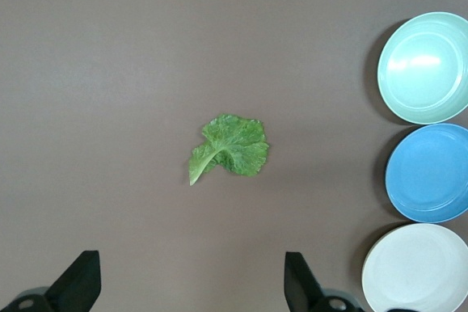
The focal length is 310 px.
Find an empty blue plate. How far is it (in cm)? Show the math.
Position in the image: (432, 173)
Opposite edges: (426, 125), (426, 222)
Size in the image = 222 − 125 = 97 px
Real size ≈ 19.5 cm
Depth = focal length × real size / size in the image = 310 × 19.5 / 97 = 62.3 cm
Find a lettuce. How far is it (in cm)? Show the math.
Position in the image: (229, 147)
Opposite edges: (191, 152), (266, 140)
Size in the image = √((266 − 191)² + (152 − 140)²) = 76 px
Real size ≈ 14.5 cm
Depth = focal length × real size / size in the image = 310 × 14.5 / 76 = 59.1 cm
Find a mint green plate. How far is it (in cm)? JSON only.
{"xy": [423, 67], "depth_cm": 58.1}
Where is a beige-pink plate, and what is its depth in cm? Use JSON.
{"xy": [415, 271], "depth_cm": 65.1}
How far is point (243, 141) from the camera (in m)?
0.597
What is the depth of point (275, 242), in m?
0.647
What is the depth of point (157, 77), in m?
0.588
